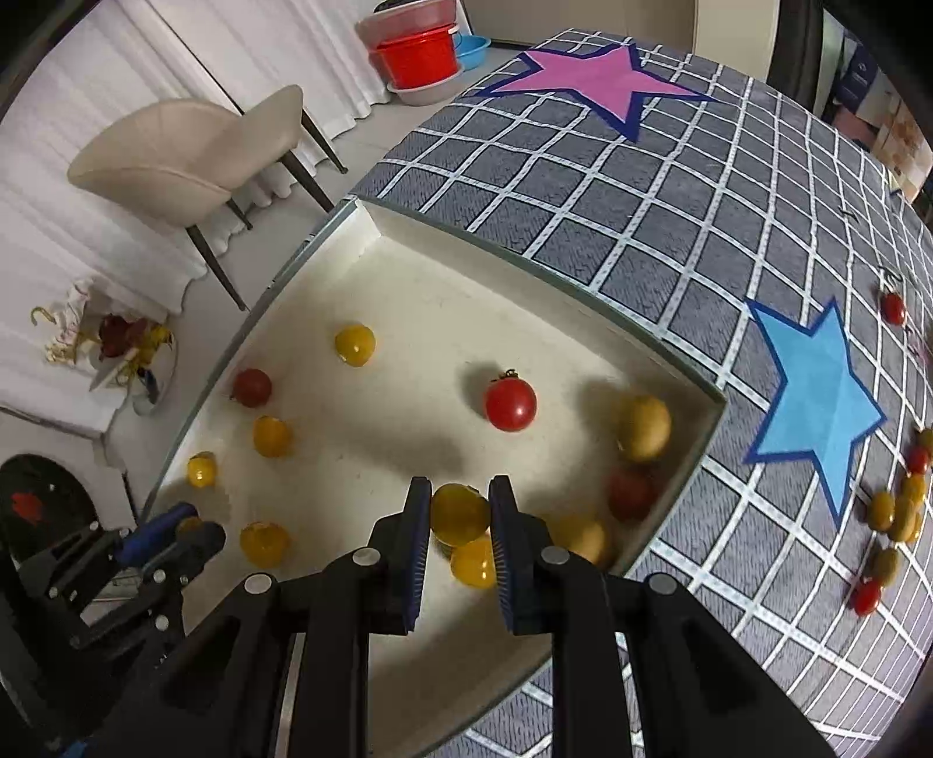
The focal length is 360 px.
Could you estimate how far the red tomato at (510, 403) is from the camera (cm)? 13.7 centimetres
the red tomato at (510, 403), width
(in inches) 0.9 inches
